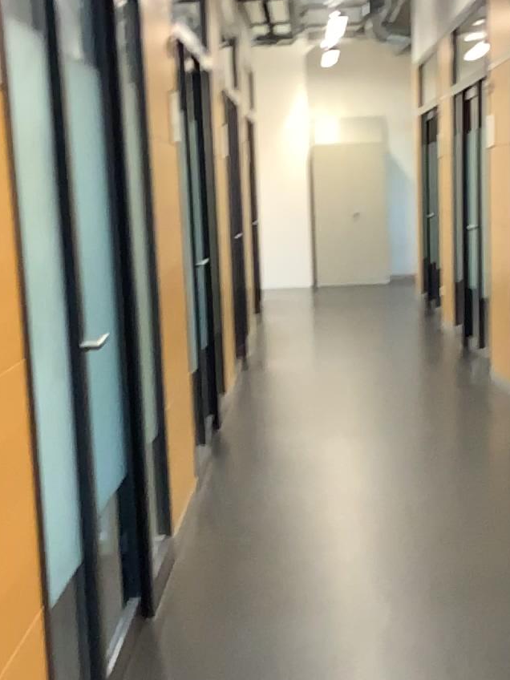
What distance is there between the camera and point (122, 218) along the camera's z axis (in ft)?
14.0

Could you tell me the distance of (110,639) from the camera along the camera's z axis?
3.78m

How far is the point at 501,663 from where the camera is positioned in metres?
3.60

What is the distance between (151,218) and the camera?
474cm

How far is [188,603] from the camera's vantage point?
4.28 meters

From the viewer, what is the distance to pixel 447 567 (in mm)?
4522

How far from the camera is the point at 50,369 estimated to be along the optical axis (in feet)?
9.80

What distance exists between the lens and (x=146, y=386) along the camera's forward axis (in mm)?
4481
